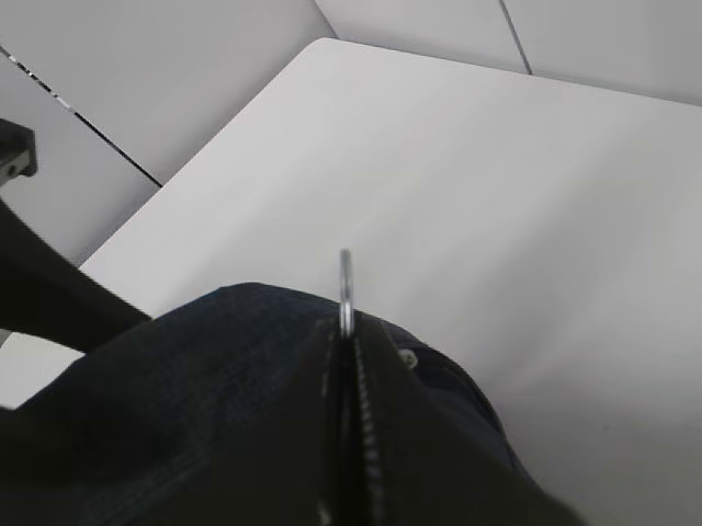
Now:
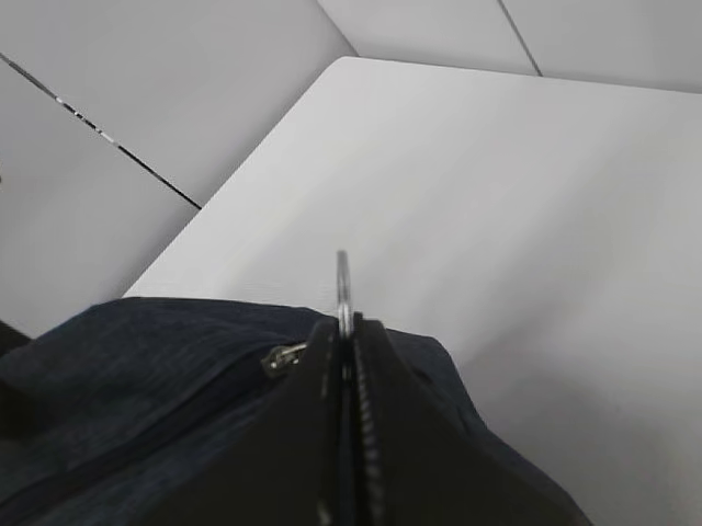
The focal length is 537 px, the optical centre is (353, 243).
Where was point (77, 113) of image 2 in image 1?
[31, 74]
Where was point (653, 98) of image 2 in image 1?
[648, 105]
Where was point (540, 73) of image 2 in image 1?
[530, 72]
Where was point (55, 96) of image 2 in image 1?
[8, 55]
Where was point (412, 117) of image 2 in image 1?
[395, 107]
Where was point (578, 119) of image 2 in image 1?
[570, 122]
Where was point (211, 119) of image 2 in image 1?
[178, 92]
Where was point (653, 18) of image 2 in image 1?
[660, 22]
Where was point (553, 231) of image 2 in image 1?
[541, 237]
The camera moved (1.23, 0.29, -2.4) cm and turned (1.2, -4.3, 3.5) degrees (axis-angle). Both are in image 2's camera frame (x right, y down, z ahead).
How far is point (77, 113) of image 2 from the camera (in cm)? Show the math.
Same point in image 1: (31, 74)
Lens distortion: small
Without the rotation = (31, 74) rotated by (-1.2, 4.3, -3.5) degrees = (76, 111)
Parallax in y = 111 - 113 = -2 px, too small to triangulate
Depth by eye ≈ 68.0 cm
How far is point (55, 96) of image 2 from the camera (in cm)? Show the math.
Same point in image 1: (8, 55)
Lens distortion: small
Without the rotation = (8, 55) rotated by (-1.2, 4.3, -3.5) degrees = (55, 95)
Parallax in y = 95 - 96 = -1 px, too small to triangulate
Depth by eye ≈ 66.2 cm
